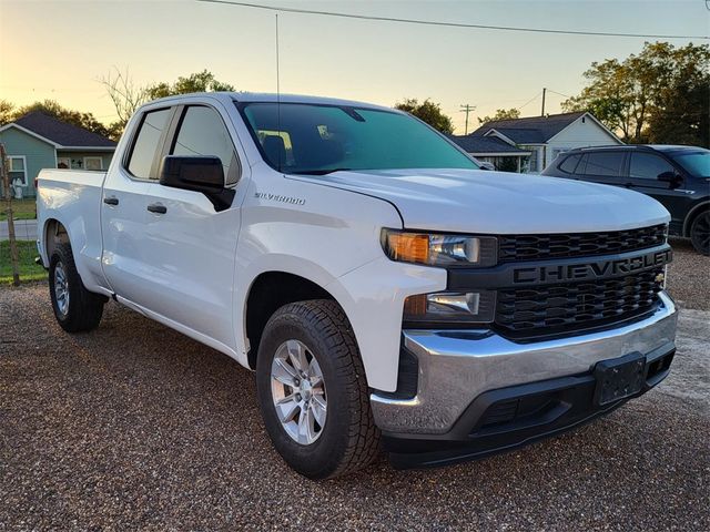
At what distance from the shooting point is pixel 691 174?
10734mm

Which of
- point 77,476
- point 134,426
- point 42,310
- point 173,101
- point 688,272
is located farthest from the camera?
point 688,272

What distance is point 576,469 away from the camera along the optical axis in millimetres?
3184

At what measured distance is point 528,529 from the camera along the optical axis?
8.73 ft

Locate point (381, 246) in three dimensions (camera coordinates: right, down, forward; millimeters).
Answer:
(104, -78, 2543)

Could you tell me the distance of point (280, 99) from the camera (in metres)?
4.08

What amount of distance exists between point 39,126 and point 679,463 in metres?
40.2

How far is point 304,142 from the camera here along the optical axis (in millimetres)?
3678

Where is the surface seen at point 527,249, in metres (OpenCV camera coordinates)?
(0.69, -0.06, 2.54)

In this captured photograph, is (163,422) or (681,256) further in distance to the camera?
(681,256)

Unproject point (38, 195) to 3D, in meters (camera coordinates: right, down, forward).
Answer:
(-2.99, -0.67, 6.02)

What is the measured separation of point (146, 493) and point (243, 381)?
1.57m

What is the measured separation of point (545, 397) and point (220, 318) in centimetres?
179

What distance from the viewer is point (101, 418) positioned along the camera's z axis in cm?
379

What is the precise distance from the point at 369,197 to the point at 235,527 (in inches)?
58.6

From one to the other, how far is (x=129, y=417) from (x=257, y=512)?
1402 millimetres

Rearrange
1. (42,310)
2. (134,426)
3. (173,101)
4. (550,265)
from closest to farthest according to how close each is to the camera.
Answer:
(550,265) → (134,426) → (173,101) → (42,310)

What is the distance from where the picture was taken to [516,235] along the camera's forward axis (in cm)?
250

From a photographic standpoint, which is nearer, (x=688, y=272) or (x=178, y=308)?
(x=178, y=308)

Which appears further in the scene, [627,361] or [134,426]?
[134,426]

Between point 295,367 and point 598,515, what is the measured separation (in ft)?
4.91

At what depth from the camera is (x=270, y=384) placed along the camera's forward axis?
3164mm

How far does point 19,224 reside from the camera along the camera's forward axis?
66.9 feet
